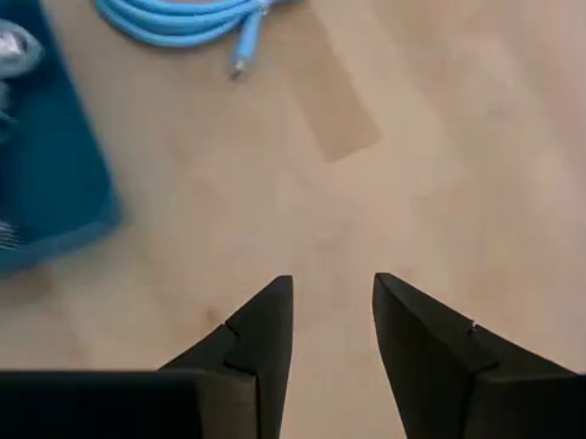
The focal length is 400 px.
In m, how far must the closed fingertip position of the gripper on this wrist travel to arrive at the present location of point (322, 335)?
0.160

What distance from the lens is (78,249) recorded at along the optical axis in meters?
0.239

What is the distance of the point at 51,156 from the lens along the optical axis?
0.243m

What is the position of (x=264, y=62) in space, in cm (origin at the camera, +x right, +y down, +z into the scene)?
(-2.1, -11.3, 28.6)

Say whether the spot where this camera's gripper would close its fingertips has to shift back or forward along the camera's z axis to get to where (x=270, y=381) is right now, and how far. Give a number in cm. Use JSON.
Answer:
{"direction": "back", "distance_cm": 4.0}

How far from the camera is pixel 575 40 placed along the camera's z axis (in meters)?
0.351

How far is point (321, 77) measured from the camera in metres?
0.293

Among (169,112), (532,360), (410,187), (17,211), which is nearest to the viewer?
(532,360)

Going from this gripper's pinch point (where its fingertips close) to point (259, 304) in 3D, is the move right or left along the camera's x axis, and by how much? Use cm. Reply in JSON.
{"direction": "left", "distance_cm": 1.8}

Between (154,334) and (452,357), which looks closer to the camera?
(452,357)

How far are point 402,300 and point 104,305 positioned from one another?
0.206 meters

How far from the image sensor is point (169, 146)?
261 mm

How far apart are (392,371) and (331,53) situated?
26.3 cm

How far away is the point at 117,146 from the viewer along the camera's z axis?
0.834 feet

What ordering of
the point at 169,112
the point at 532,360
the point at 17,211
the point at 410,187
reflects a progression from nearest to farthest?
the point at 532,360, the point at 17,211, the point at 169,112, the point at 410,187

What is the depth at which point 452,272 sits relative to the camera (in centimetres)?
28.6

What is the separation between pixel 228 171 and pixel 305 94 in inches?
3.20

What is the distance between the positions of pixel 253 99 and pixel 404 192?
128 mm

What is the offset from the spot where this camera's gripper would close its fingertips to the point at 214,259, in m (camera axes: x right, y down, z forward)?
(-0.061, 0.006, 0.145)

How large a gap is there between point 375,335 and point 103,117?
230 millimetres

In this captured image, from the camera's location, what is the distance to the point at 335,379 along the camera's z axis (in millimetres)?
255

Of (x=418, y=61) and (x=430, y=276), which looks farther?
(x=418, y=61)

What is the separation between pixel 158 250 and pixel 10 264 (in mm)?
80

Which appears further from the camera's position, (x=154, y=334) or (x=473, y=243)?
(x=473, y=243)

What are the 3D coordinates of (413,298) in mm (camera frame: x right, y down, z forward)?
(27, 17, 87)

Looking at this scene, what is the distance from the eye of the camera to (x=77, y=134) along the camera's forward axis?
0.815ft

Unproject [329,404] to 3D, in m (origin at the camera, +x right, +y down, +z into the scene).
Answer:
(0.023, 0.119, 0.252)
